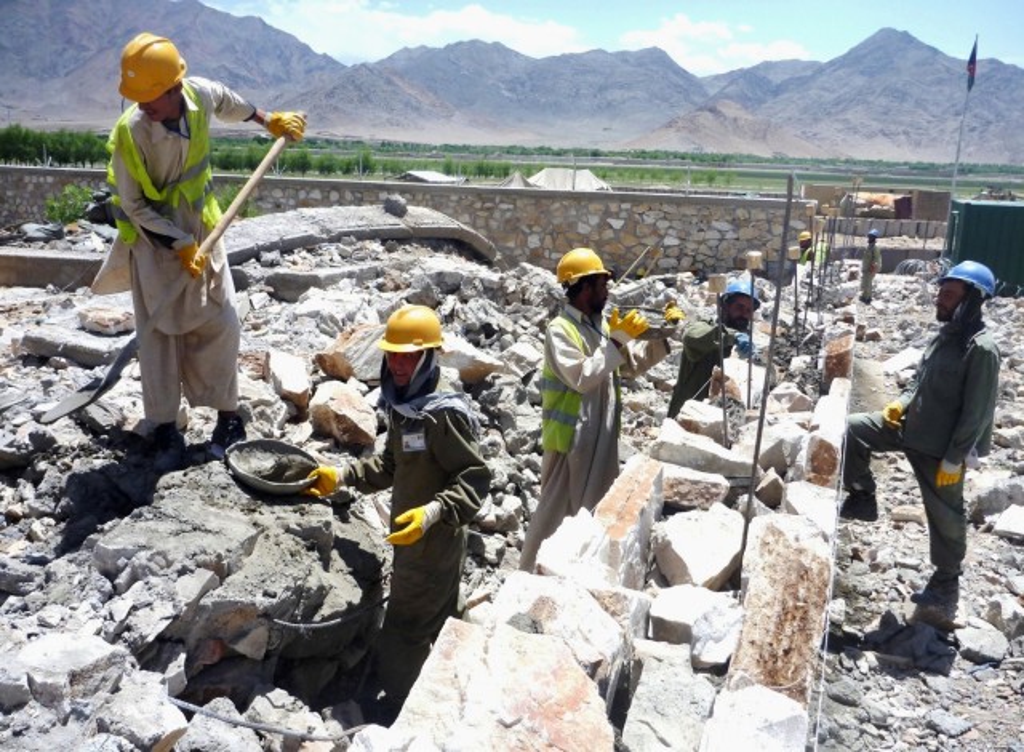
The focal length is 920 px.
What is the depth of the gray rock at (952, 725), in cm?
367.6
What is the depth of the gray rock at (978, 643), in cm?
419.7
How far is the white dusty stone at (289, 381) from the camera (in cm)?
520.7
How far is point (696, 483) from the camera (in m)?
4.51
